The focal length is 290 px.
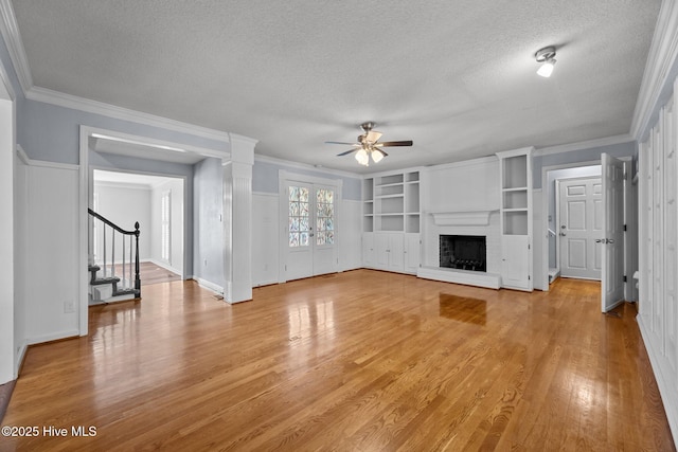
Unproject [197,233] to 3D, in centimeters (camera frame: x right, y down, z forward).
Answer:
(-292, 15, 608)

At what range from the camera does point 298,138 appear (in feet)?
14.6

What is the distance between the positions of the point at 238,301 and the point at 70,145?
107 inches

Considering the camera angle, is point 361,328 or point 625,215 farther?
point 625,215

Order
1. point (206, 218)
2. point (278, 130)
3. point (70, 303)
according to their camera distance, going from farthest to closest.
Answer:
point (206, 218) > point (278, 130) > point (70, 303)

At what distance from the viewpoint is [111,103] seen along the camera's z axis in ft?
10.5

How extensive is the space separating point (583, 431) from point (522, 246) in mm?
3977

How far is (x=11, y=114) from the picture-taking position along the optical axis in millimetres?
2166

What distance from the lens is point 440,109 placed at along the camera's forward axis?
11.0 feet

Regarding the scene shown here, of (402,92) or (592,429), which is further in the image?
(402,92)

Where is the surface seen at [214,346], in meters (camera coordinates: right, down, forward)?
(-1.20, 1.17, 2.84)

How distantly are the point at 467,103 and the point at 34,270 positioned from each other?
4676 millimetres

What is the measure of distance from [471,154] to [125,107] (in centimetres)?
534

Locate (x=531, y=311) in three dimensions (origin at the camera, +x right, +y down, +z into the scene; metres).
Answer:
(2.54, 1.13, 3.88)

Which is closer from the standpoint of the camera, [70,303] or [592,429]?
[592,429]

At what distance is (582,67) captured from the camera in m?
2.45

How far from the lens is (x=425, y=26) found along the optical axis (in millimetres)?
1934

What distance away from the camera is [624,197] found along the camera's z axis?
4.24 meters

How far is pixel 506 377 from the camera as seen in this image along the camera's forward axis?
7.38 feet

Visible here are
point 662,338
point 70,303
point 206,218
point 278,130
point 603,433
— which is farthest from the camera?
point 206,218

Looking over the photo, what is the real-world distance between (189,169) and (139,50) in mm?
4326

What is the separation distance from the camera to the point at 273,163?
5.86 m

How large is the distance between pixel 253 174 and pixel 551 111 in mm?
4624
